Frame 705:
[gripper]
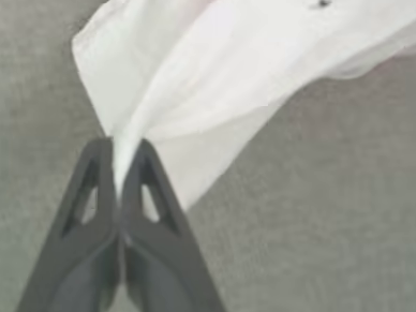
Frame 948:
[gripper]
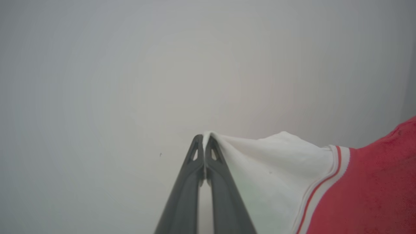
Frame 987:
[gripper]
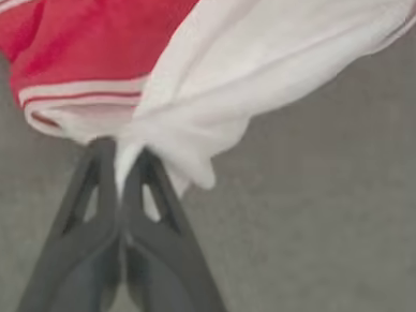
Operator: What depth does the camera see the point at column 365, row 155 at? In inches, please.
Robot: That's 9.1 in.
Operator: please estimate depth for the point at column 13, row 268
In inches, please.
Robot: 8.2 in from the camera.
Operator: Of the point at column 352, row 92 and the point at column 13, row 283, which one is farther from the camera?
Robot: The farther one is the point at column 352, row 92.
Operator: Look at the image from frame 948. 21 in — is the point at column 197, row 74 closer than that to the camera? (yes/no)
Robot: yes
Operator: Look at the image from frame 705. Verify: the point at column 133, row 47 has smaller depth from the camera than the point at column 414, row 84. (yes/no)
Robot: yes
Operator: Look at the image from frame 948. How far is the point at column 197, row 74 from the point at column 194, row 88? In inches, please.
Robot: Roughly 1.5 in.
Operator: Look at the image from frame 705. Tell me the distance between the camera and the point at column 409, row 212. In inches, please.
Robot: The camera is 8.9 in from the point at column 409, row 212.
